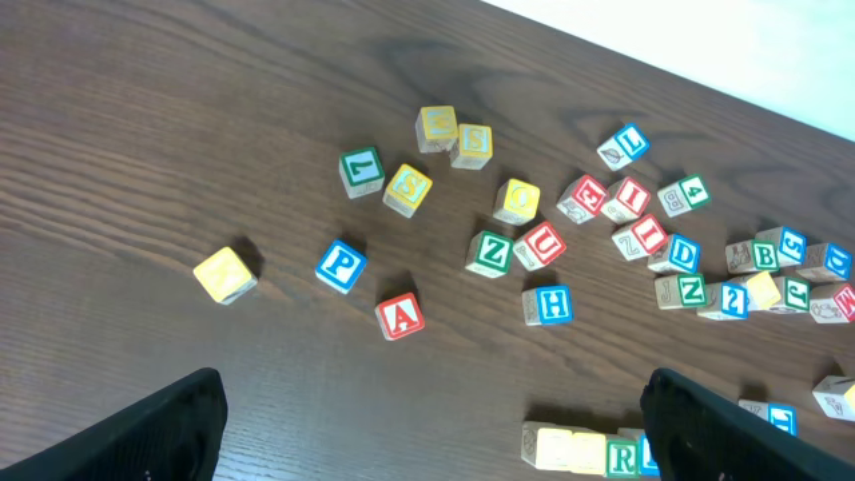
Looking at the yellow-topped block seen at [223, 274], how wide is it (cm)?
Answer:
I'd estimate 3.1 cm.
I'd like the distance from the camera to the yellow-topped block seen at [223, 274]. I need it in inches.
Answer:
12.5 in, roughly.
